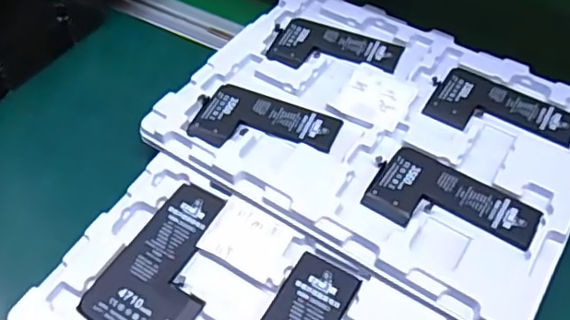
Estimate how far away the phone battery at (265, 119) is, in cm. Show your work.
Opposite edges: (199, 109), (329, 151)
True size ≈ 9.8 cm
Apparent size = √((329 - 199)² + (151 - 109)²) = 137 px
Focal length ≈ 600 px
Depth = focal length · true size / apparent size = 600 · 9.8 / 137 = 42.9 cm
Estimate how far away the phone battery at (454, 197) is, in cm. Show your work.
Opposite edges: (376, 173), (529, 246)
True size ≈ 10.8 cm
Apparent size = √((529 - 376)² + (246 - 173)²) = 170 px
Depth = focal length · true size / apparent size = 600 · 10.8 / 170 = 38.1 cm
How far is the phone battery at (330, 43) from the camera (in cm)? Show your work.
Opposite edges: (275, 37), (394, 70)
True size ≈ 10.0 cm
Apparent size = √((394 - 275)² + (70 - 37)²) = 123 px
Depth = focal length · true size / apparent size = 600 · 10.0 / 123 = 48.8 cm
